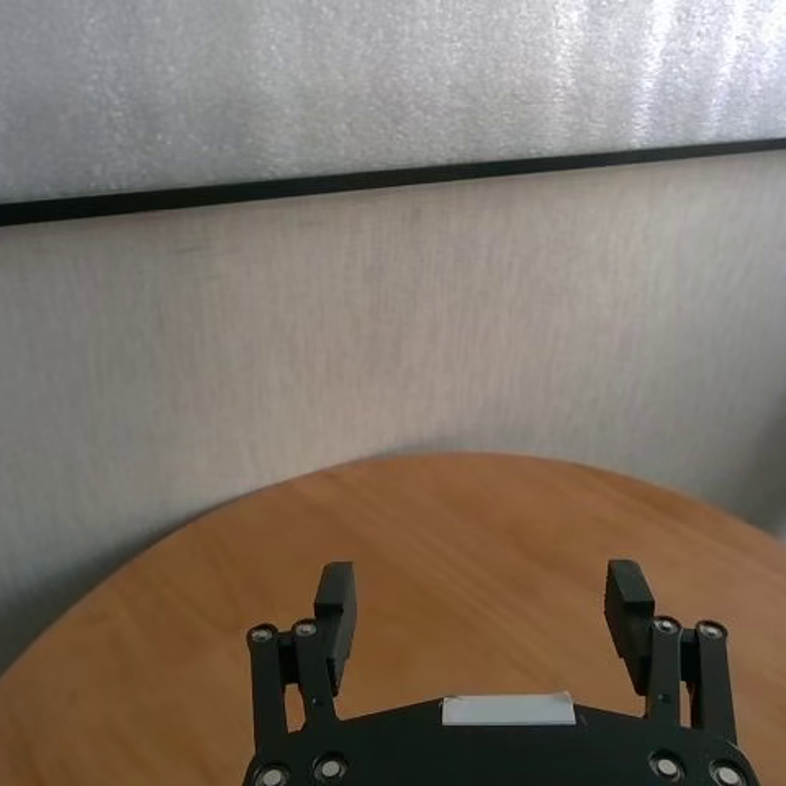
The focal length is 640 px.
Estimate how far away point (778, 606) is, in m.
0.44
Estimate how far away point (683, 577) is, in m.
0.46
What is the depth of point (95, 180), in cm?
34.5
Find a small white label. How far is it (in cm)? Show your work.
Location: (552, 708)
Opposite edges: (442, 709), (572, 709)
Apparent span = 572 − 442 = 130 px
Actual span ≈ 2.3 cm
Depth = focal length × actual span / apparent span = 640 × 2.3 / 130 = 11.3 cm
